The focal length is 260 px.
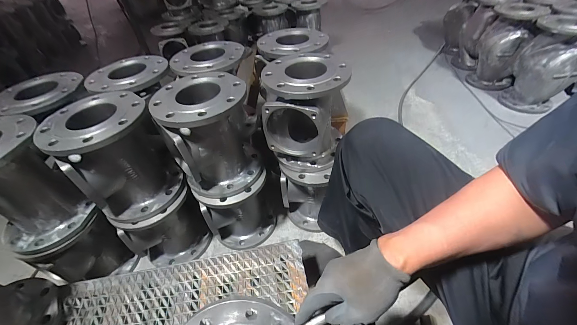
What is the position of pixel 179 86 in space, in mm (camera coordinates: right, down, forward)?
(-261, -182, 626)

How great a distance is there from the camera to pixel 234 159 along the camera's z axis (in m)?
0.682

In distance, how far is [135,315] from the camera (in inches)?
21.66

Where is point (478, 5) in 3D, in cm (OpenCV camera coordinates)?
(106.7, -88.3, 146.3)

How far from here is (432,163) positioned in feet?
1.483

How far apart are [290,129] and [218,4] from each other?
1.286m

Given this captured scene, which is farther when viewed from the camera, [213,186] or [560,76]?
[560,76]

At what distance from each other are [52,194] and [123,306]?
31.8cm

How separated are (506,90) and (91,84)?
1.790 metres

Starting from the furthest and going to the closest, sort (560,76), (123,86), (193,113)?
(560,76), (123,86), (193,113)

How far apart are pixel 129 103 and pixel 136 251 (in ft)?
1.447

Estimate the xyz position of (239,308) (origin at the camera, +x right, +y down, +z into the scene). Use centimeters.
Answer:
(-7.3, 21.9, 39.0)

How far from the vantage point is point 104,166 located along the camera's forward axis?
1.895 ft

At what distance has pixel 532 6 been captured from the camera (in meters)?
1.246

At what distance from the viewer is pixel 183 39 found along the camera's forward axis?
1.395 metres

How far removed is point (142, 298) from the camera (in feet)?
1.879

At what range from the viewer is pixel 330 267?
355 mm

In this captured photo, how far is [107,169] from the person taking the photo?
23.02 inches

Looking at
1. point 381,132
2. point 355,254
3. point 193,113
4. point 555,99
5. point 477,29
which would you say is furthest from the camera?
point 477,29

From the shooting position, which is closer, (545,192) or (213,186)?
(545,192)

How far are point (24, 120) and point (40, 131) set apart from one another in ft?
0.290

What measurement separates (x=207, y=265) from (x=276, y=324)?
11.19 inches

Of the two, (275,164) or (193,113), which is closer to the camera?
(193,113)
